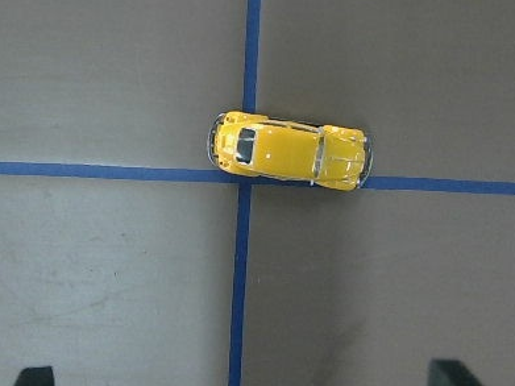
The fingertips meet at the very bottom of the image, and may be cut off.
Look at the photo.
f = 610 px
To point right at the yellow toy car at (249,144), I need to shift 2.9 cm to the right and 3.5 cm up.
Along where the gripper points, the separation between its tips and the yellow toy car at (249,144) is 29.9 cm.
